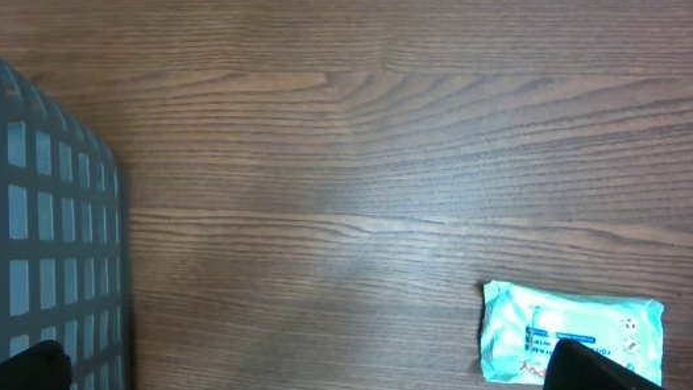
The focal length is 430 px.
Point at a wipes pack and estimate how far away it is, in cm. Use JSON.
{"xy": [534, 316], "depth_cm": 31.4}
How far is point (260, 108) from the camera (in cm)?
37.2
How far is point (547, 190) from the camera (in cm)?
34.3
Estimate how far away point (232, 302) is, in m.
0.360
